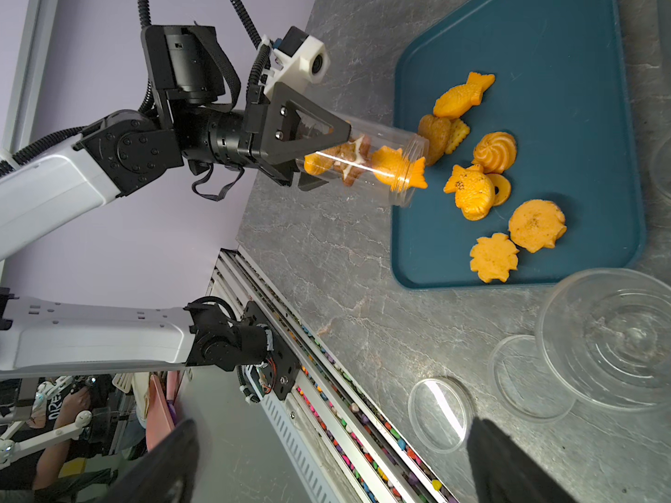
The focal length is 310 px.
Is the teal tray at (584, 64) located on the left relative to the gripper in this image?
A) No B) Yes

A)

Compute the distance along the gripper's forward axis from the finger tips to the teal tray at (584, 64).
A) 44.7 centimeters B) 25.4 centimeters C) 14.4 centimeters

B)

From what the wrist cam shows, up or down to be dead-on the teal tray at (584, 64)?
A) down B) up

B)

